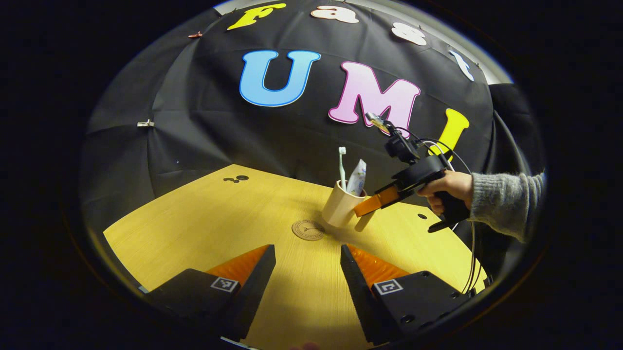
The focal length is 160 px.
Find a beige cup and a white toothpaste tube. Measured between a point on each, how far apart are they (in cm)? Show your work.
Beige cup: at (338, 213), depth ≈ 37.8 cm
White toothpaste tube: at (351, 188), depth ≈ 38.5 cm
Offset in the image plane ≈ 7.7 cm
Depth offset = 38.5 − 37.8 = 0.7 cm
Distance = √(offset in the image plane² + depth offset²) = √(7.7² + 0.7²) = 7.7 cm
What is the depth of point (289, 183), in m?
0.698
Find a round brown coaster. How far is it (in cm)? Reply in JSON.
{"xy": [308, 229], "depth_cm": 40.3}
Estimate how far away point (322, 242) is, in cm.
36.0
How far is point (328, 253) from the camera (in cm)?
32.0
